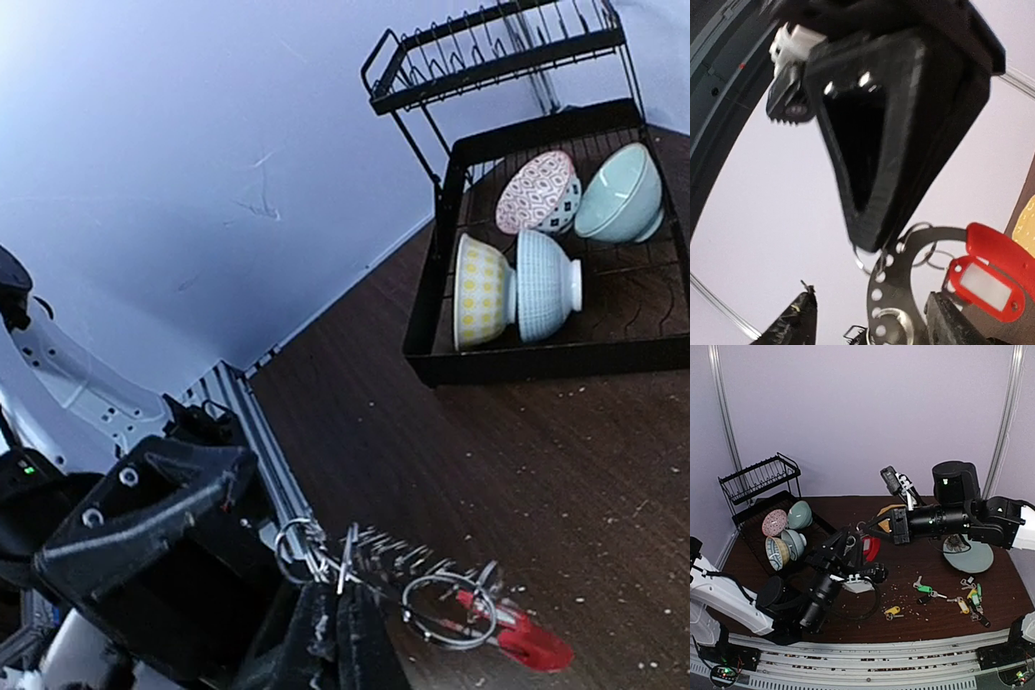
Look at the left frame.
What's the as-the-crow-flies distance from the brown table at (667, 476) to the point at (476, 128)?
60.9 centimetres

Of the point at (530, 617) and the point at (82, 311), which sits deeper in the scene?
the point at (82, 311)

Estimate the camera's range to the brown table at (667, 476).
33.4 centimetres

When you look at this picture and think about how far things are from the camera, which would you say is nearer, the point at (476, 128) or the point at (55, 431)?
the point at (55, 431)

Which is closest to the camera between the point at (315, 437) and the point at (299, 190)?
the point at (315, 437)

How far apart, point to point, are the point at (502, 162) and the point at (530, 617)?
61.6 centimetres

Tell me the distance from the camera to the point at (502, 162).
68.4 centimetres

